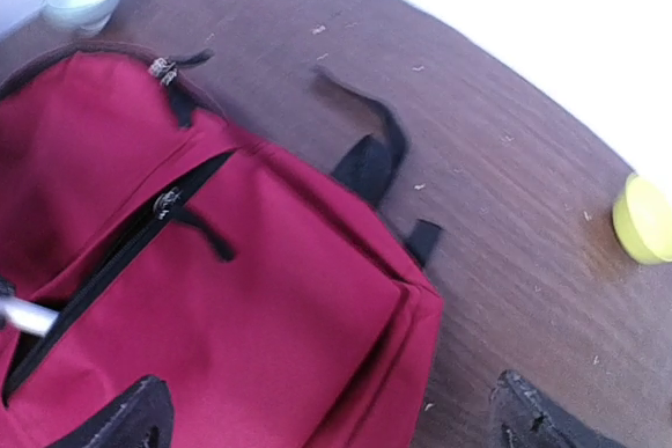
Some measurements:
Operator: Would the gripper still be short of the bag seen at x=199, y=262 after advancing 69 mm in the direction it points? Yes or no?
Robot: Yes.
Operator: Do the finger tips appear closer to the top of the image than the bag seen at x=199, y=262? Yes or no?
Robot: No.
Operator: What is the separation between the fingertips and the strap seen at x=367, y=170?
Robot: 252 mm.
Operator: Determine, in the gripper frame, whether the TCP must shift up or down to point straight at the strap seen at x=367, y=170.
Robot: Down.
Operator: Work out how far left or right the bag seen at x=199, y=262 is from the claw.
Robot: Left: 74 mm.
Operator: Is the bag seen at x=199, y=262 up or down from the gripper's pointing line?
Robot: Down.
